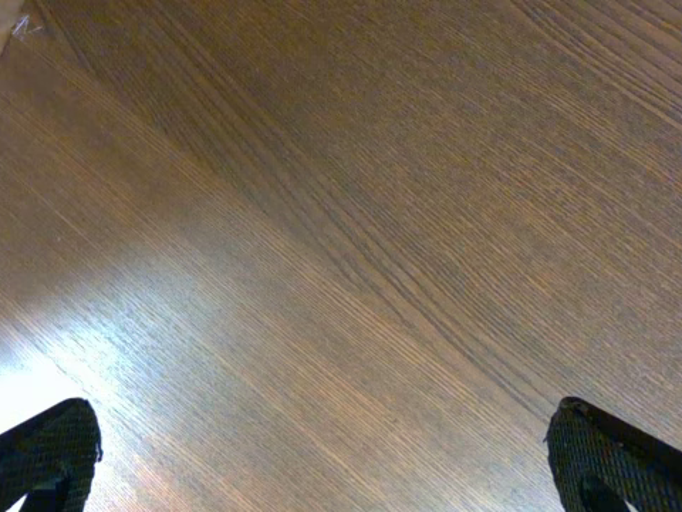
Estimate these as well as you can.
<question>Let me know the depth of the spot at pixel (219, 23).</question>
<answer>about 28 centimeters</answer>
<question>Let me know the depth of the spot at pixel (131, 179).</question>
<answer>about 31 centimeters</answer>
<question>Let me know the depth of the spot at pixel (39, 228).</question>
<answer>about 33 centimeters</answer>
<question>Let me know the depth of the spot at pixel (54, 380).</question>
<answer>about 35 centimeters</answer>
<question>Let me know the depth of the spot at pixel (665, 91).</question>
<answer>about 23 centimeters</answer>
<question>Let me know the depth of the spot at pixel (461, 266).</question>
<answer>about 27 centimeters</answer>
